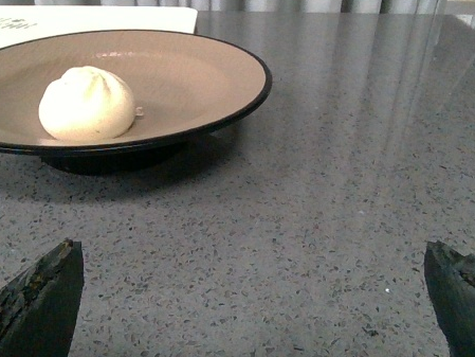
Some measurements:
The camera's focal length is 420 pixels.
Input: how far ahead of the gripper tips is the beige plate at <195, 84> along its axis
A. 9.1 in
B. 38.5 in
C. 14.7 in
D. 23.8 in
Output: A
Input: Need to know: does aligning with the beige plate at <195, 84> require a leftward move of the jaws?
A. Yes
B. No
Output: A
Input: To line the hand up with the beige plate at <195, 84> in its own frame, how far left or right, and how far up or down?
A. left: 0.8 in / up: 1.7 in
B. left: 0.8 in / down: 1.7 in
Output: B
